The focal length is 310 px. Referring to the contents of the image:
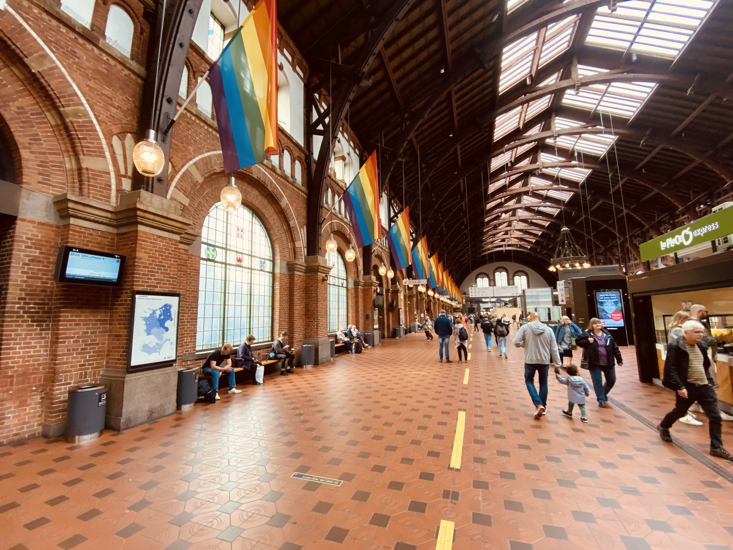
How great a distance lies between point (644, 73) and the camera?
14.2 meters

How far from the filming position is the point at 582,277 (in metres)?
15.7

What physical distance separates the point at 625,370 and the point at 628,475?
7.44 meters

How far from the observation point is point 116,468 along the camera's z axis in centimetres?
353

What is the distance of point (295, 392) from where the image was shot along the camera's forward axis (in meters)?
6.91

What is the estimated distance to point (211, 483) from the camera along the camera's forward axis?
316cm

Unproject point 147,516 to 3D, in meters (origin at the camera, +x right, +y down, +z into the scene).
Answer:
(-1.84, 2.03, 2.64)

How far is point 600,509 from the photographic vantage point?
2.64 meters

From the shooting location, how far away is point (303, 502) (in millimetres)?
2789

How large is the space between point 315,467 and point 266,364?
563 cm

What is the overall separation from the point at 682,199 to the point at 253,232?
27648mm

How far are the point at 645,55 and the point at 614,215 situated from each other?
1354cm

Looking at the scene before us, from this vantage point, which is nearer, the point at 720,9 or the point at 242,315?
the point at 242,315

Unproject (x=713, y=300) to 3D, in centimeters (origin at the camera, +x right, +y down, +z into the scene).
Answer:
(719, 52, 651)

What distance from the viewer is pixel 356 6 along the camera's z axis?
979 cm

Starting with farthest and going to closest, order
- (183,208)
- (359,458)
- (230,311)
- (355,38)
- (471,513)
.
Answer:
(355,38) → (230,311) → (183,208) → (359,458) → (471,513)

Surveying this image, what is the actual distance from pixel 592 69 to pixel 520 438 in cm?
2038

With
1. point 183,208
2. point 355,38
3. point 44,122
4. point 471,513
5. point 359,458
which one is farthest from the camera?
point 355,38

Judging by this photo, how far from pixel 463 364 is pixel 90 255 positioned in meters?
9.77

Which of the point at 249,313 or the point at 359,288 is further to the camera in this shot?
the point at 359,288

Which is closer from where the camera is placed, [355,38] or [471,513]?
[471,513]

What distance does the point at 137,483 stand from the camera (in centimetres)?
317

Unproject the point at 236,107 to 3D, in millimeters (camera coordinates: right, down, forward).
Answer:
(-2275, -2931, 5496)
